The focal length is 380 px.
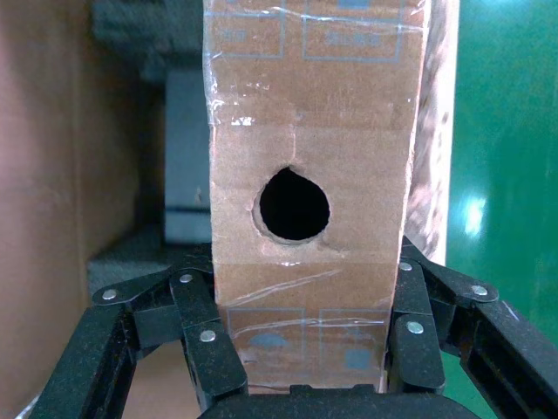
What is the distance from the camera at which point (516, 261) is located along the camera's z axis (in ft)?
1.486

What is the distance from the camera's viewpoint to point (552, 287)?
0.460 meters

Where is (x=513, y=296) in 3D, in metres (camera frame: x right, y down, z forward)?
(0.292, 0.108, 0.462)

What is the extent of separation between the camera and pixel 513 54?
40.8cm

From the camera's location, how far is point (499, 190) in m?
0.436

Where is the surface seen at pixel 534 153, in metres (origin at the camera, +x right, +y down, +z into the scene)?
(0.293, -0.065, 0.428)

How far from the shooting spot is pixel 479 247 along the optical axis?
0.450 m

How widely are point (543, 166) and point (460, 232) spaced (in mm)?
120

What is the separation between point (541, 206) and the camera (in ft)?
1.443

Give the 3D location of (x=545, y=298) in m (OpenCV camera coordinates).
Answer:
(0.333, 0.112, 0.463)

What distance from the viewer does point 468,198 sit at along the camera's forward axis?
438mm

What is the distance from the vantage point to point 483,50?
40.7 cm

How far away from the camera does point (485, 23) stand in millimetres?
402

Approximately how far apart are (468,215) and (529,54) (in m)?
0.187
